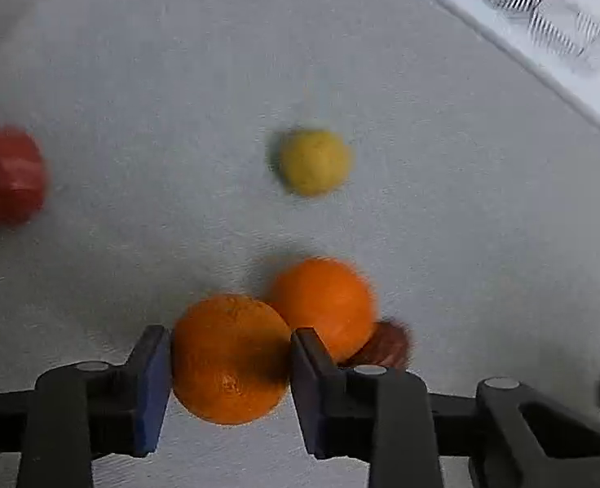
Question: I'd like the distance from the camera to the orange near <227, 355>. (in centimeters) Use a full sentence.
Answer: The orange near <227, 355> lies at roughly 14.4 centimeters from the camera.

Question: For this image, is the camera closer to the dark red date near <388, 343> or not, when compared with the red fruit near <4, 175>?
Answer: no

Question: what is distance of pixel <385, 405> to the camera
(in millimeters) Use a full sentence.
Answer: Seen from the camera, pixel <385, 405> lies at a depth of 96 millimeters.

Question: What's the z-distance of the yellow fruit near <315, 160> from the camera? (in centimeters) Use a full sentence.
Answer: The yellow fruit near <315, 160> sits 22.5 centimeters from the camera.

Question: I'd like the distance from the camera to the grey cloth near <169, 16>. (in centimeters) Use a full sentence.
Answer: The grey cloth near <169, 16> has a depth from the camera of 24.0 centimeters.

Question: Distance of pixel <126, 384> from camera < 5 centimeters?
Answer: no

